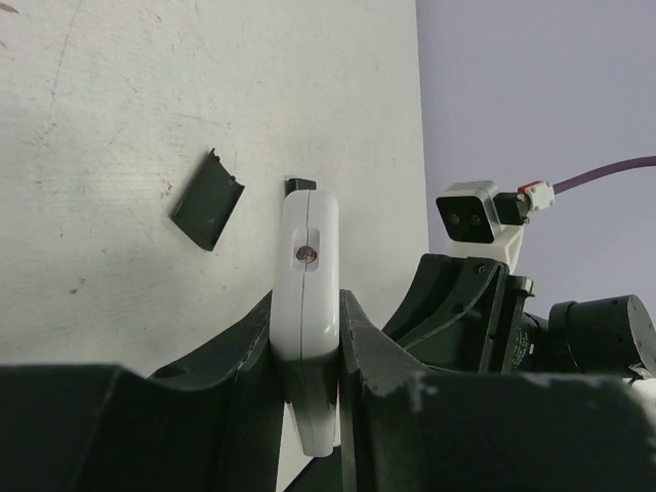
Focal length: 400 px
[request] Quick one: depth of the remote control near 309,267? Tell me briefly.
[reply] From the lens, the remote control near 309,267 is about 10.0 cm away.
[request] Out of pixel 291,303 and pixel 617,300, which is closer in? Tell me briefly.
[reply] Of pixel 291,303 and pixel 617,300, the one in front from the camera's view is pixel 291,303.
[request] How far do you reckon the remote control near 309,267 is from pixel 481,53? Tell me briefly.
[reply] The segment joining the remote control near 309,267 and pixel 481,53 has a length of 80.3 cm.
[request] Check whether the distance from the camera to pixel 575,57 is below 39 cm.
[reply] no
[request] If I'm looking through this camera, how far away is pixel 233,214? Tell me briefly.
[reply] The z-distance from the camera to pixel 233,214 is 30.5 cm.
